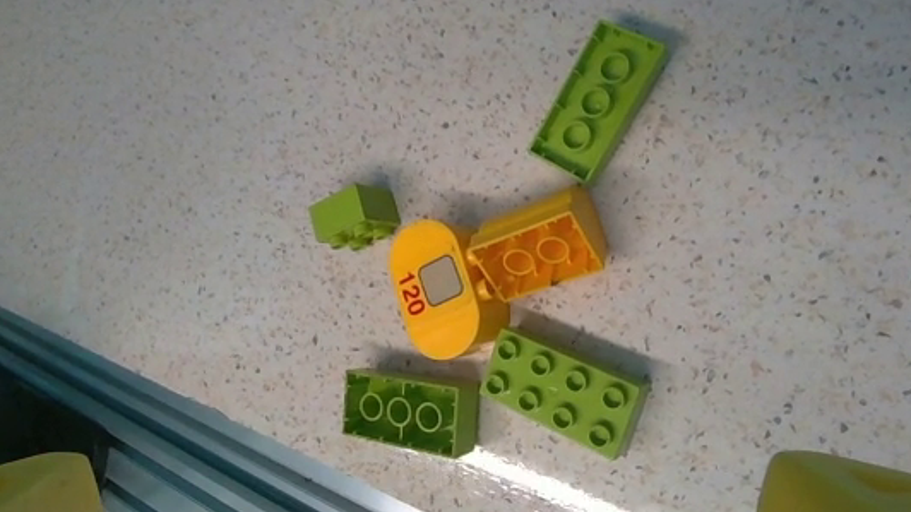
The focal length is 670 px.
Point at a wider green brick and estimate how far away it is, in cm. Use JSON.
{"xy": [565, 392], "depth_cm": 27.4}
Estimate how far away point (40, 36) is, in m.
0.556
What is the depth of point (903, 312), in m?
0.231
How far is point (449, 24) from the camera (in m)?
0.339
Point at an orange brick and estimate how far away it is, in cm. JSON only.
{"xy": [538, 250], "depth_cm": 27.7}
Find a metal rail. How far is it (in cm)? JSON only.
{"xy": [209, 504], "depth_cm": 40.9}
